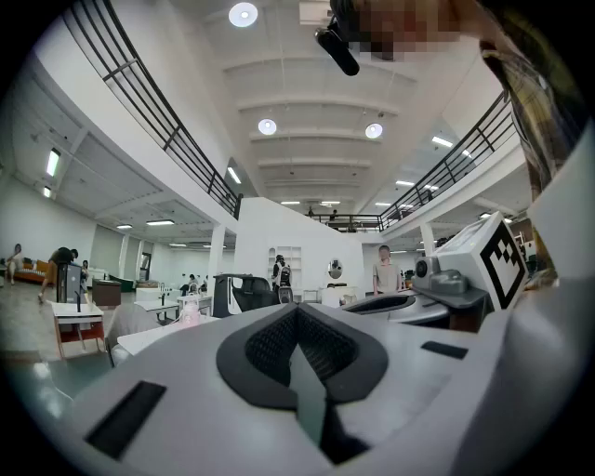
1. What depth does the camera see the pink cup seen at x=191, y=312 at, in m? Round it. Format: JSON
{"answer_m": 0.6}
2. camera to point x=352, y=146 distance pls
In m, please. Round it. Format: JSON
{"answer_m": 5.2}
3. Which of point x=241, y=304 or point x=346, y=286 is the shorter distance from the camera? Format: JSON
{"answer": "point x=241, y=304"}
